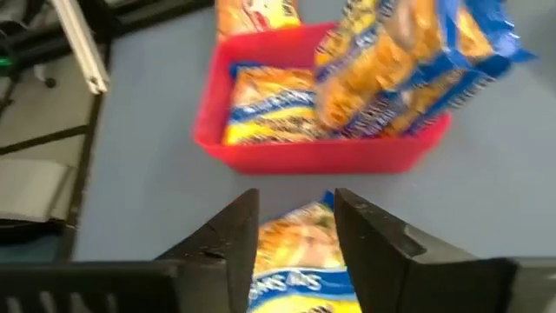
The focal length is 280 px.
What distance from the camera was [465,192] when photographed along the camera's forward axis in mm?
219

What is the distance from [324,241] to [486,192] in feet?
0.43

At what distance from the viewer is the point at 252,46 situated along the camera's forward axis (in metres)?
0.28

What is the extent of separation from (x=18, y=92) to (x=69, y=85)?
99mm

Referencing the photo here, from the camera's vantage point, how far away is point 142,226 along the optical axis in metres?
0.27

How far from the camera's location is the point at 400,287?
0.06 meters

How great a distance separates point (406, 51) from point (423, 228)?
0.447 feet

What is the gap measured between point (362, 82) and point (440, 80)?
4.2 centimetres

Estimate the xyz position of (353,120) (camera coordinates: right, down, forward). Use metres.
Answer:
(0.052, -0.023, 0.194)

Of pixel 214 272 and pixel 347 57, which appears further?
pixel 347 57

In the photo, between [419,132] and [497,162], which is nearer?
[419,132]

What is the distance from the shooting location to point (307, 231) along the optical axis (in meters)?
0.20

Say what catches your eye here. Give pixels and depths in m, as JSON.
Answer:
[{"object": "packet", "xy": [295, 266], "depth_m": 0.191}]

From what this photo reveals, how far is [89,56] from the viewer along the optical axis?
14.77 inches

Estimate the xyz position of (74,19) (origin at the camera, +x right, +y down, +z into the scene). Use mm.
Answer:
(-263, -175, 365)

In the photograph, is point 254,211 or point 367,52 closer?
point 254,211

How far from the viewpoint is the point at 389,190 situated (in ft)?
0.76

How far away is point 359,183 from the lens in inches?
9.49
